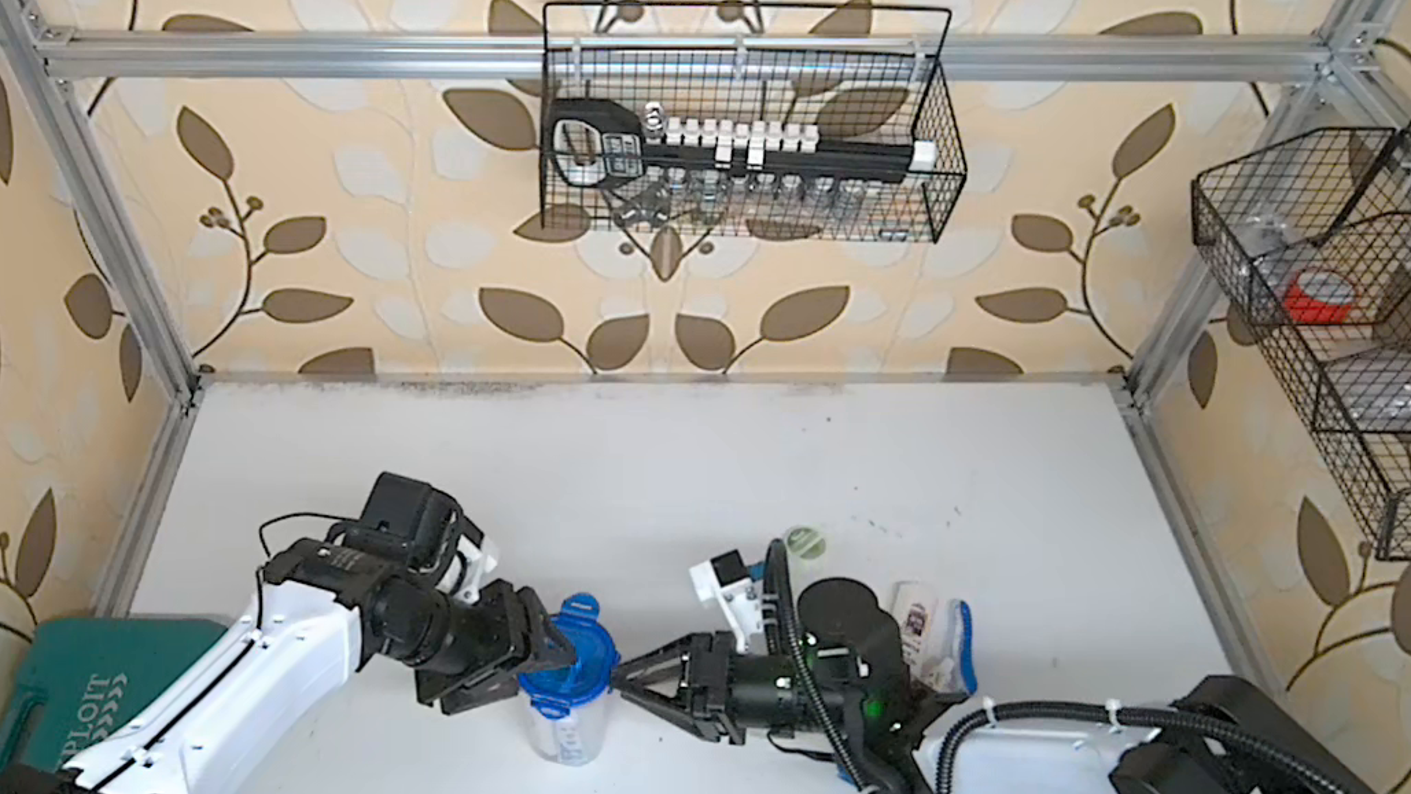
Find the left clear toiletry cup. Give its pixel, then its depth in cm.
(574, 739), 87.1 cm
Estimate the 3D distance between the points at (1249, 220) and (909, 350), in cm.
40.4
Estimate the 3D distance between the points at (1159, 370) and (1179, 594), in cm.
30.5
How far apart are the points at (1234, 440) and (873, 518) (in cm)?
41.7
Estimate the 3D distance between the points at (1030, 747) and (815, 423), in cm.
64.5
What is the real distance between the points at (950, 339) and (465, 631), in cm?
74.6
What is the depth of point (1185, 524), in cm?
113.7
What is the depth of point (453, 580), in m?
0.789
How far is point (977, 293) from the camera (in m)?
1.164
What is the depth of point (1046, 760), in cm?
56.6
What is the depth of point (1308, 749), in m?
0.498
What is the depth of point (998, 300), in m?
1.177
